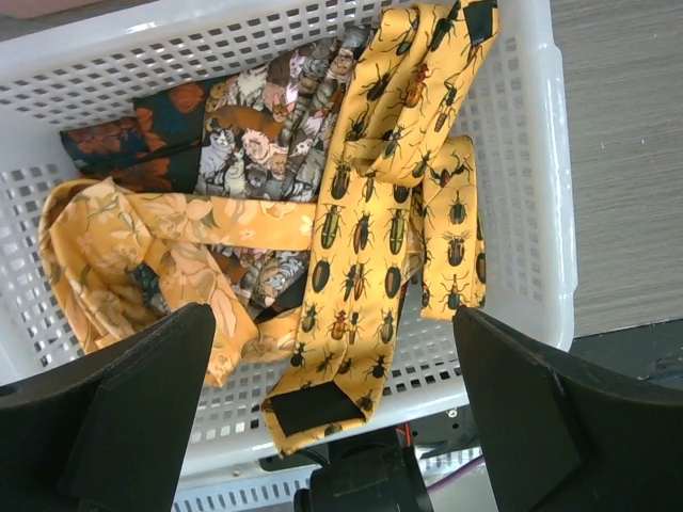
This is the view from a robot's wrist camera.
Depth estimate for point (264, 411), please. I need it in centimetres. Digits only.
27.7
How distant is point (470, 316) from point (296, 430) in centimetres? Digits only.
17.8
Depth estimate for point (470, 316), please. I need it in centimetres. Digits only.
13.1
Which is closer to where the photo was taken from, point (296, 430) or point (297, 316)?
point (296, 430)
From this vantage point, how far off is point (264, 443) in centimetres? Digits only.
27.8
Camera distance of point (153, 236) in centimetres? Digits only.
28.6
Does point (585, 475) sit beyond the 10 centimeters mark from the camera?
No.
